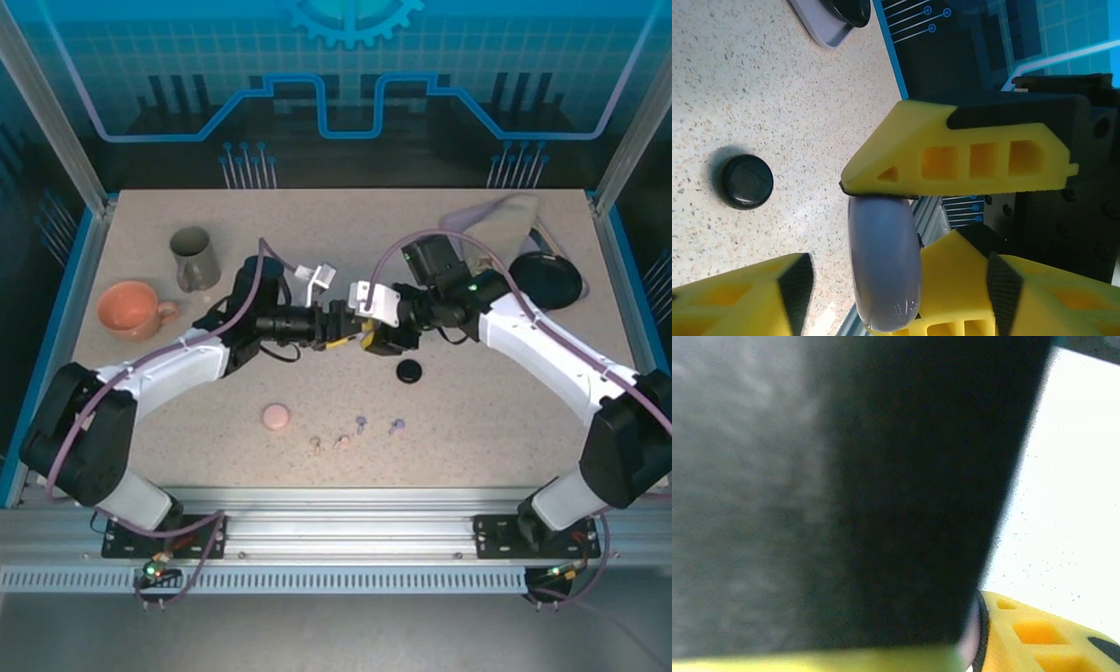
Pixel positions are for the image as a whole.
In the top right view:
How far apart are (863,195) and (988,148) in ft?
0.124

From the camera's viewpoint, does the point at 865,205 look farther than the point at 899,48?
No

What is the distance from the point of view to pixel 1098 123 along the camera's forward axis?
0.076 meters

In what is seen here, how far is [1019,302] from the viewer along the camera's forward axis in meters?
0.070

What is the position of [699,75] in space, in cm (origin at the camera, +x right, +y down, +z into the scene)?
(-16.4, -7.7, 22.5)

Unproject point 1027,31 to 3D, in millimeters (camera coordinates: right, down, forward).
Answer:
(265, -273, 542)

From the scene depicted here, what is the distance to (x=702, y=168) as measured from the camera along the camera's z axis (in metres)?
0.217

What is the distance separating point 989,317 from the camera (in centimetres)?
9.3

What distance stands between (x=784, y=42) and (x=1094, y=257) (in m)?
0.348

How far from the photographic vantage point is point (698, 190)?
21.1 centimetres

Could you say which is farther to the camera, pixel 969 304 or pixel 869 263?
pixel 969 304

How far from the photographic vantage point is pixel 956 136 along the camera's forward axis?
0.071 m

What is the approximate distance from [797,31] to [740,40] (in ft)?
0.301

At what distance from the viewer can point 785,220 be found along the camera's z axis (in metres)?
0.282

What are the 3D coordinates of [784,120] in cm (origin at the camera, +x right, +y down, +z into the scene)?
(-12.3, -5.3, 30.0)

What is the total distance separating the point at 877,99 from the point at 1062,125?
1.509ft

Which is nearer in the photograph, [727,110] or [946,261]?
[946,261]

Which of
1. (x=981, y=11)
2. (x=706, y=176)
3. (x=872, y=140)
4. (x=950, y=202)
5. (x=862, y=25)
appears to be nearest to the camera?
(x=872, y=140)

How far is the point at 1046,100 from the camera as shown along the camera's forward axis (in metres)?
0.068

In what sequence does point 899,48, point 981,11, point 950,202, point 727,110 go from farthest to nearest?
point 950,202
point 899,48
point 981,11
point 727,110

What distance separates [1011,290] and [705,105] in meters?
0.259

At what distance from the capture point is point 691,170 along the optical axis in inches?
8.24

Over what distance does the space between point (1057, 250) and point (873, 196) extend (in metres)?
0.082
